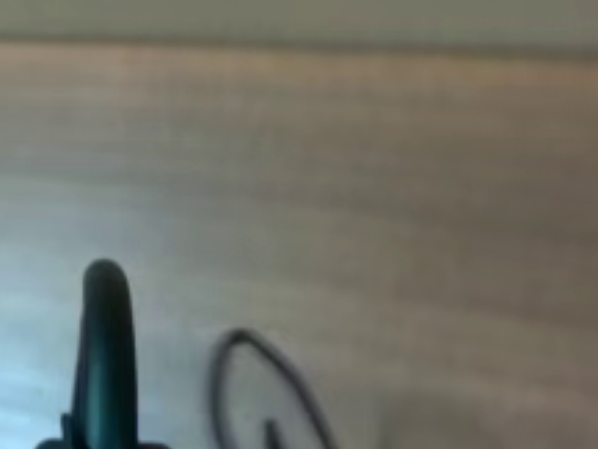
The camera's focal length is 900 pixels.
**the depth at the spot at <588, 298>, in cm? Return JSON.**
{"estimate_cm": 42.6}

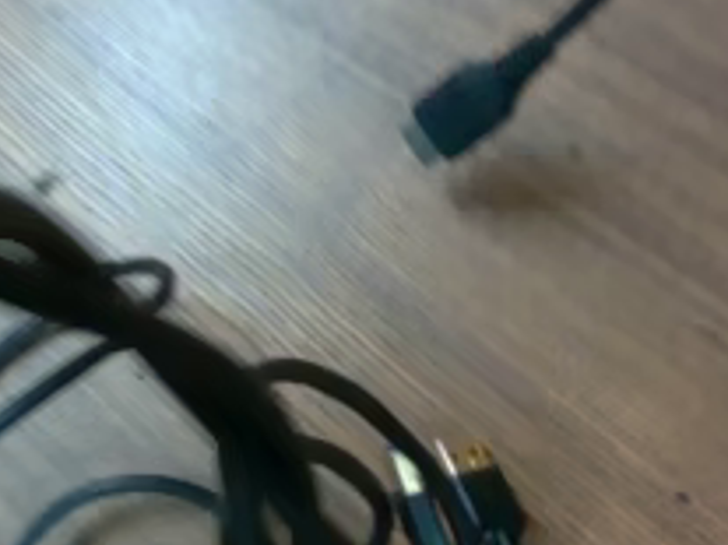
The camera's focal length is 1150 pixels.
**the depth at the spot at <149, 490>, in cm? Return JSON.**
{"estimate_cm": 35.6}

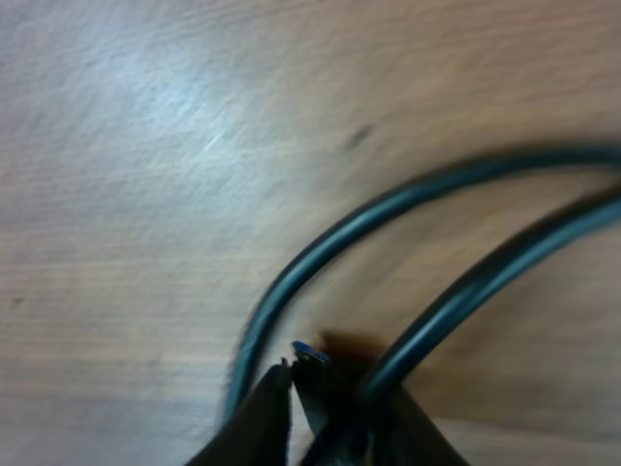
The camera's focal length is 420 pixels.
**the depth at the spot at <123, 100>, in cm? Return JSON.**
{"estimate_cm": 10.4}

